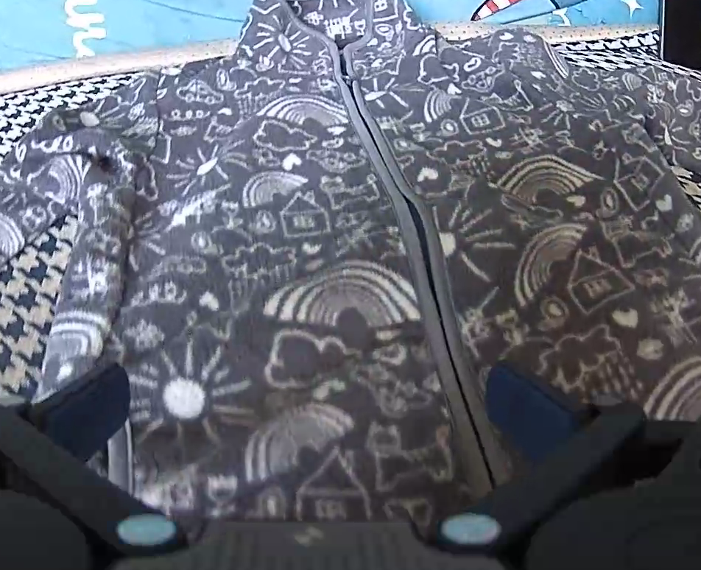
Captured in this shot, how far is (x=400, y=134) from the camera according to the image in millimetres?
346

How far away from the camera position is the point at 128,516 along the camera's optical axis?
6.4cm

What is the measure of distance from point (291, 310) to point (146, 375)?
2.68 inches

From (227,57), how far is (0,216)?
0.222 meters

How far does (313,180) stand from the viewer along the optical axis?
326 millimetres

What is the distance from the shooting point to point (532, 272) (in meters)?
0.252

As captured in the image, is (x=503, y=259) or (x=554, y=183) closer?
(x=503, y=259)

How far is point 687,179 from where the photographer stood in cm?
33.1

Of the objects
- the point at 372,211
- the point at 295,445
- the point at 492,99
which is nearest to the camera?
the point at 295,445

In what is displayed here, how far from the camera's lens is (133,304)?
0.242 meters

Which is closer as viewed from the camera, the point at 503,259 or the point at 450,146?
the point at 503,259

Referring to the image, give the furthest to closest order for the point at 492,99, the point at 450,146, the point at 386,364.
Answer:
1. the point at 492,99
2. the point at 450,146
3. the point at 386,364

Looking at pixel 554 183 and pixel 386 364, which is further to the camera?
pixel 554 183

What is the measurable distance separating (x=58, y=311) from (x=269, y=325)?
0.107 metres

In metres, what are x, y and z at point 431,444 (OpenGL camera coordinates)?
(0.032, -0.062, -0.205)

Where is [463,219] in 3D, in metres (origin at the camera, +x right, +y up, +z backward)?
(0.057, 0.032, -0.270)

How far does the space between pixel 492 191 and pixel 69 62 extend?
0.416 meters

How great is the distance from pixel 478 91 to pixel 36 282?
340mm

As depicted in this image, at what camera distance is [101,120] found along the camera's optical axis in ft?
1.198

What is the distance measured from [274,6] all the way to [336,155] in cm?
17.7

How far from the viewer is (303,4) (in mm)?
458

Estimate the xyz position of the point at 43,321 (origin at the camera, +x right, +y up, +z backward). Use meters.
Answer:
(-0.165, -0.023, -0.264)

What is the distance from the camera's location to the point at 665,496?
6.4cm
